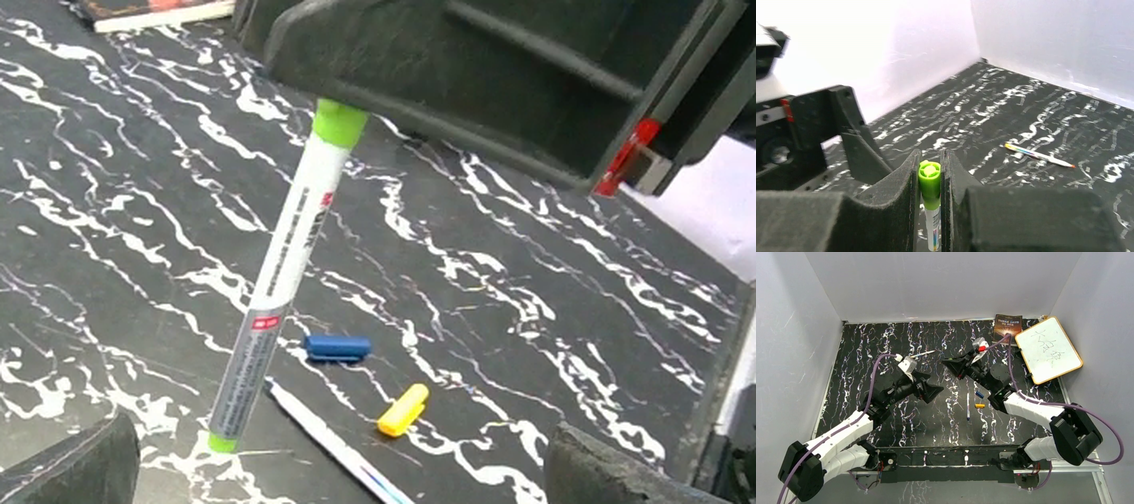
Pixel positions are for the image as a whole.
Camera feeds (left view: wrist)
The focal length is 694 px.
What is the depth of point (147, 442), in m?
0.36
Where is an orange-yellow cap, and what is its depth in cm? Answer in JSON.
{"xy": [403, 411], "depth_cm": 41.3}
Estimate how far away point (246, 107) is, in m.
0.54
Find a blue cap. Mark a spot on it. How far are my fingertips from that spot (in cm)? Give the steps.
Where the fingertips would meet: at (335, 442), depth ≈ 14.9 cm
Blue cap: at (335, 347), depth ≈ 42.6 cm
Ahead = object depth - fingertip depth = 42.6 - 14.9 = 27.7 cm
Right of the fingertips ≈ -0.4 cm
Down from the fingertips ≈ -2.3 cm
Distance = √(ahead² + right² + down²) = √(27.7² + (-0.4)² + (-2.3)²) = 27.8 cm
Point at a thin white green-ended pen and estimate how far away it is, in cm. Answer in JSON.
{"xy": [277, 294], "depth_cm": 17.2}
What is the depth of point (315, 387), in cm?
41.3
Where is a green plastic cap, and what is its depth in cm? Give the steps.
Position in the image: (335, 122)
Opposite edges: (313, 116), (362, 132)
Apparent span = √((362 - 313)² + (132 - 116)²) = 52 px
Real span ≈ 1.1 cm
Depth = focal length × real span / apparent span = 694 × 1.1 / 52 = 14.7 cm
